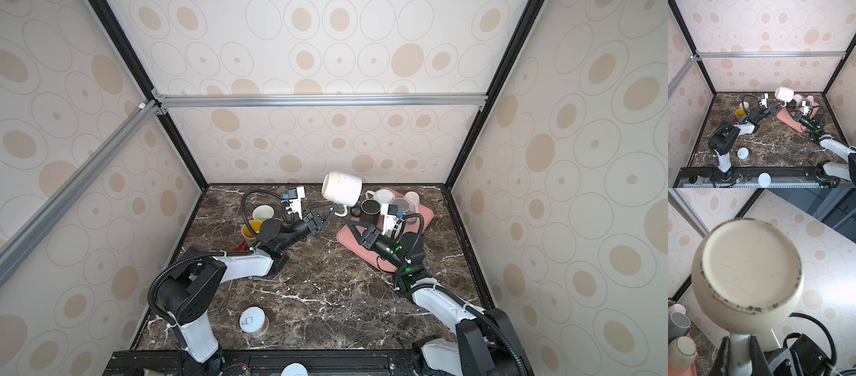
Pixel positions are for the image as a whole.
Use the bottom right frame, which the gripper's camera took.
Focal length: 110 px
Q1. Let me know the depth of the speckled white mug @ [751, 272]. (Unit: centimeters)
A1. Looks like 6.2 centimeters.

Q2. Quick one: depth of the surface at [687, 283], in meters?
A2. Depth: 0.608 meters.

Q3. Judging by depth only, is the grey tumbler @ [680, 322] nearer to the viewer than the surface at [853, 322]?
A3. Yep.

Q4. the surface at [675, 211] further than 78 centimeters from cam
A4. Nope.

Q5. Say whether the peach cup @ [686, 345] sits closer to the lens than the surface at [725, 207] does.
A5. Yep.

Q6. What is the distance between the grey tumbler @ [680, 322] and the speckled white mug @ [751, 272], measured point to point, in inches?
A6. Roughly 15.2 inches in a straight line.

